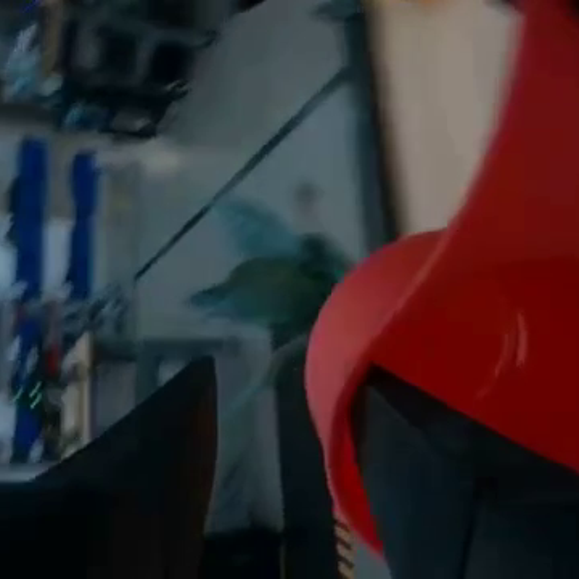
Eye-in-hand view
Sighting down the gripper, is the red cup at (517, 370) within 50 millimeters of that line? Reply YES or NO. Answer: NO.
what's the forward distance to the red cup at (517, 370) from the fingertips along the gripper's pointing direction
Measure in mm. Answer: That'd be 28 millimeters.
